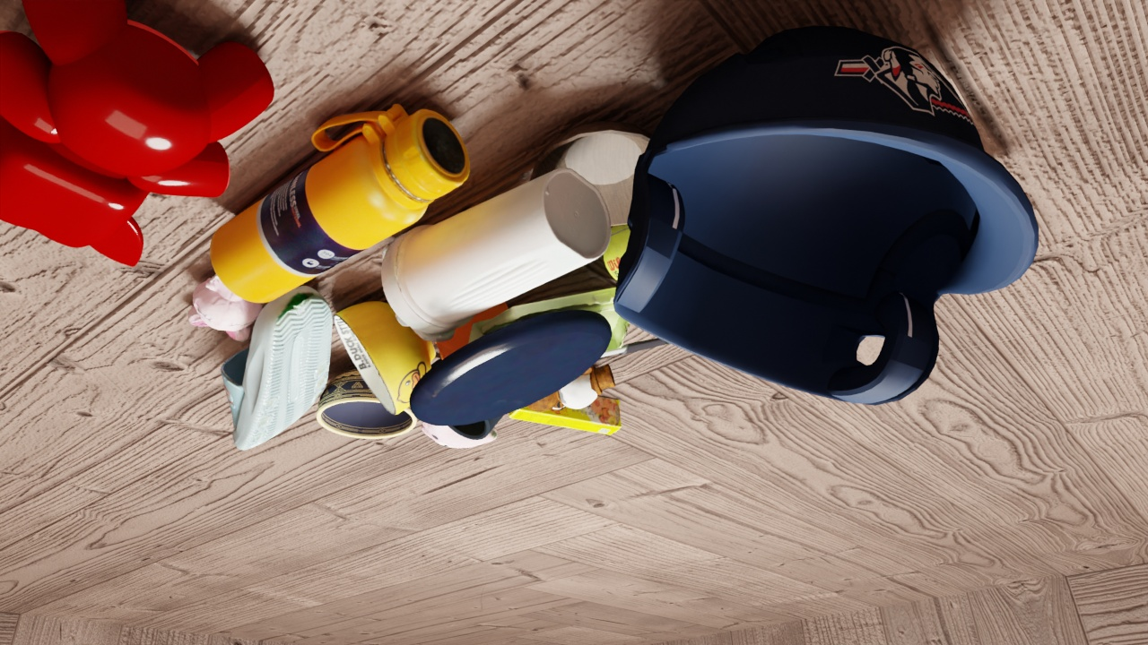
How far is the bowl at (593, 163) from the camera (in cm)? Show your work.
Endpoints: (530, 172), (631, 200)
Physical size ≈ 8.3 cm
Size in pixels = √((631 - 530)² + (200 - 172)²) = 105 px
Focal length ≈ 820 px
Distance from the camera = focal length × physical size / size in pixels = 820 × 8.3 / 105 = 64.8 cm
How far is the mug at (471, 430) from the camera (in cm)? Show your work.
Endpoints: (470, 364), (470, 448)
Physical size ≈ 9.5 cm
Size in pixels = 448 - 364 = 84 px
Distance from the camera = focal length × physical size / size in pixels = 820 × 9.5 / 84 = 92.7 cm
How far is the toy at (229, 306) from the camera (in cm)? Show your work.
Endpoints: (193, 293), (253, 321)
Physical size ≈ 6.5 cm
Size in pixels = √((253 - 193)² + (321 - 293)²) = 66 px
Distance from the camera = focal length × physical size / size in pixels = 820 × 6.5 / 66 = 80.8 cm
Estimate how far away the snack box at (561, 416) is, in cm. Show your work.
Endpoints: (513, 411), (620, 429)
Physical size ≈ 13.7 cm
Size in pixels = √((620 - 513)² + (429 - 411)²) = 109 px
Distance from the camera = focal length × physical size / size in pixels = 820 × 13.7 / 109 = 103.1 cm
